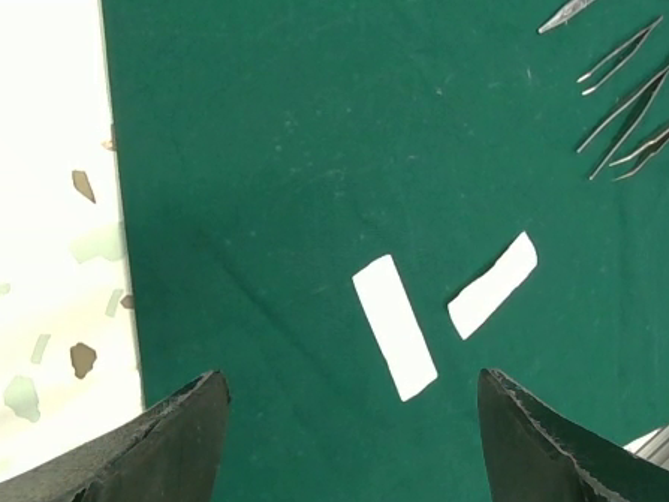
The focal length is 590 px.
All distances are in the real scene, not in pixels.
Measure point 663,147 to point 362,188, straight line. Reply in plain English. 255 mm
How far does the camera sit from point 484,176? Reply in plain English. The camera is 304 mm from point 484,176.
Which is nearer to the camera, would you say: point 380,101 or point 663,147? Reply in plain English. Point 380,101 is nearer the lens.
Is point 362,188 less than 100 mm out from the lens? Write 1 for yes and 0 for no. 0
From this vantage point, how far off is point 273,227? Reply in plain English. 244 mm, roughly.
I need the actual distance from point 484,176 to point 295,351, not the on-screen one. Reply in plain English. Approximately 137 mm.
